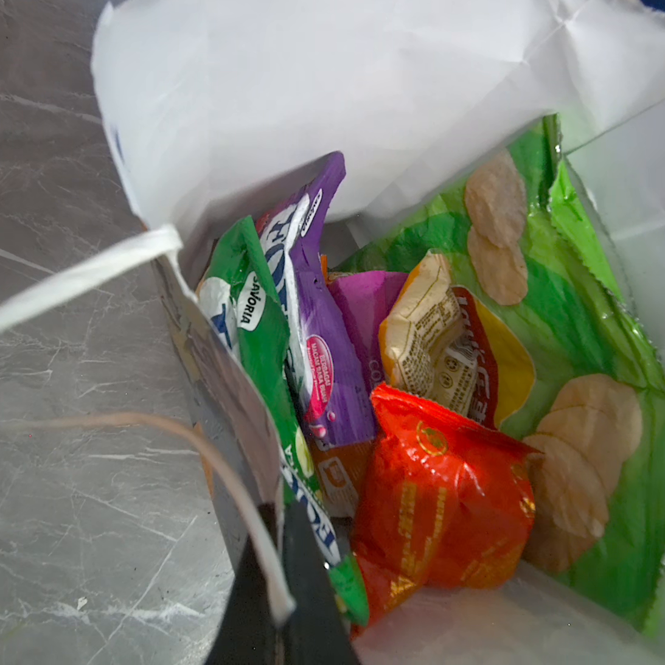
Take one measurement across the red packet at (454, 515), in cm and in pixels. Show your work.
Real span ≈ 6.3 cm
Opposite edges: (361, 502), (531, 526)
Span in pixels = √((531 − 361)² + (526 − 502)²) = 172 px
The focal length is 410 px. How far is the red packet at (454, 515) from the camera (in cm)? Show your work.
Distance = focal length × real span ÷ span in pixels = 410 × 6.3 ÷ 172 = 15.0 cm
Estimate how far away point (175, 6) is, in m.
0.092
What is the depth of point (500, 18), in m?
0.125
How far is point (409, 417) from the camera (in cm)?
15.3
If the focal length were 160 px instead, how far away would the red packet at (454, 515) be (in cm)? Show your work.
Distance = focal length × real span ÷ span in pixels = 160 × 6.3 ÷ 172 = 5.9 cm
